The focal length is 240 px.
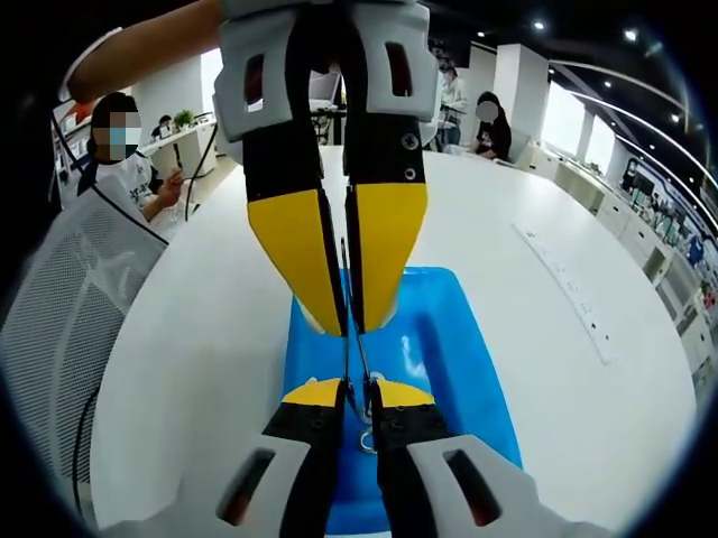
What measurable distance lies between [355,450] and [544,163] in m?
3.424

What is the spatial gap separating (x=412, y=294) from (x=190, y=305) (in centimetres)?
22.1

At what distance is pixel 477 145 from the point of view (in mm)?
1764

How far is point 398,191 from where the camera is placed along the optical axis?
2.47 inches

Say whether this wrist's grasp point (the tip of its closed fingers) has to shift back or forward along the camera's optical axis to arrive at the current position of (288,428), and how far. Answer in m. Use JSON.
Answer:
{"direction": "back", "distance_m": 0.062}

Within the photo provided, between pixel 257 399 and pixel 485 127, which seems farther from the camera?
pixel 485 127

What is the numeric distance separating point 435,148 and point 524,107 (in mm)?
2496

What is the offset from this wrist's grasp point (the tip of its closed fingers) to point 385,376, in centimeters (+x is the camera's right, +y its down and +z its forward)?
(1.4, 1.5, 4.0)

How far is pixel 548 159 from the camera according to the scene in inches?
79.46

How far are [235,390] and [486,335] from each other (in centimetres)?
22.3

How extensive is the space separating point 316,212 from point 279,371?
14.7 centimetres

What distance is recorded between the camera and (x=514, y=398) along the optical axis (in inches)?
5.86

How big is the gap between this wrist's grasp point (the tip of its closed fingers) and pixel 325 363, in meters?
0.054

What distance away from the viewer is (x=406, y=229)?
0.216ft

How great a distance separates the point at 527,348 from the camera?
18.5 cm

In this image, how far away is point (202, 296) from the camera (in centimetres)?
21.0

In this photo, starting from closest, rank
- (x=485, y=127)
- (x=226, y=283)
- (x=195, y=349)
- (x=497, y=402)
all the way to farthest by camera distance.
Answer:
(x=497, y=402) < (x=195, y=349) < (x=226, y=283) < (x=485, y=127)

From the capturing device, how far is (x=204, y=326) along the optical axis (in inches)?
7.25

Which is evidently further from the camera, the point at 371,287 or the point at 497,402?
the point at 497,402

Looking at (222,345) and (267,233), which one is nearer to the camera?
(267,233)

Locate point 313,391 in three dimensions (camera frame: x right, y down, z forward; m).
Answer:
(-0.020, 0.049, 0.088)

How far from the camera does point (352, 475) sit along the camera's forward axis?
0.360 ft

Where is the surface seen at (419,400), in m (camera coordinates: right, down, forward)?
(0.023, 0.050, 0.082)

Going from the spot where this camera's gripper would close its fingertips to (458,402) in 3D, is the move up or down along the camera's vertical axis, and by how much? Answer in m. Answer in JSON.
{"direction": "down", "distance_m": 0.031}

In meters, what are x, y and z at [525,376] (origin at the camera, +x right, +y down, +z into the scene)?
(0.149, 0.093, 0.163)

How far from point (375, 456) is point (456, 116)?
257.3 cm

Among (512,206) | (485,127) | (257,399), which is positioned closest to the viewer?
(257,399)
